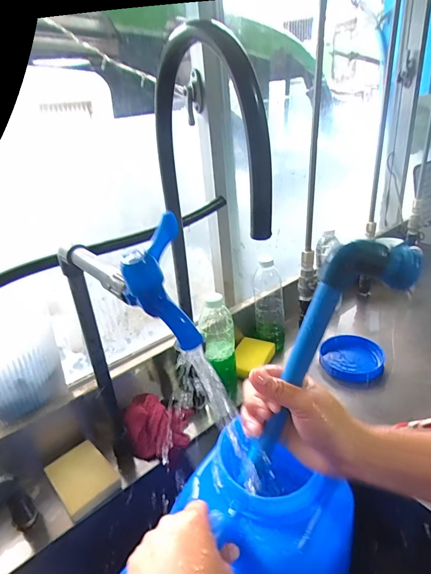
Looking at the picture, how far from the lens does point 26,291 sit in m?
0.550

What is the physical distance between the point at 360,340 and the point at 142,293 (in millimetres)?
606

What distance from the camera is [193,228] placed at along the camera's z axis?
2.561 feet

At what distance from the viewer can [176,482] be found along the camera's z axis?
1.908 feet

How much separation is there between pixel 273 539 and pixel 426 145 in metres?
1.205

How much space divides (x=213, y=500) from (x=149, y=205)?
50.5 cm

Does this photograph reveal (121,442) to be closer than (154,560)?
No

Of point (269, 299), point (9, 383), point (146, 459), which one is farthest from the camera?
point (269, 299)

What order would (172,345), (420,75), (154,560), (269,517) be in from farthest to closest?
(420,75)
(172,345)
(269,517)
(154,560)

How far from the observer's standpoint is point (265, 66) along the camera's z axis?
178.4 centimetres

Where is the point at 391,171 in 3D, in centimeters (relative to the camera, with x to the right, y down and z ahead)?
(56.3, -37.1, 116.3)

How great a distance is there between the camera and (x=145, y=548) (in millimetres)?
294

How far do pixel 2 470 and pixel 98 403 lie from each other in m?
0.155

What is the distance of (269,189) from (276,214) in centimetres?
63.8

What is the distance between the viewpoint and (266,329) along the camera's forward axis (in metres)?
0.758

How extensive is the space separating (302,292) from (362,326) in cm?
31.3

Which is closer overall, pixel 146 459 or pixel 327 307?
pixel 327 307

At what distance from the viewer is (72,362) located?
0.694 metres

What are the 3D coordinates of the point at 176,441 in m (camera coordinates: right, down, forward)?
(-0.064, 0.255, 0.599)

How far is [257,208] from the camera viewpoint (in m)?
0.331

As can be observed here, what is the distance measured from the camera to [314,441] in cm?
31.3

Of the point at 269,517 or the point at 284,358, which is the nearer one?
the point at 269,517

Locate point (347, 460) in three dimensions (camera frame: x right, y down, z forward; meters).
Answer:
(0.114, 0.150, 0.313)
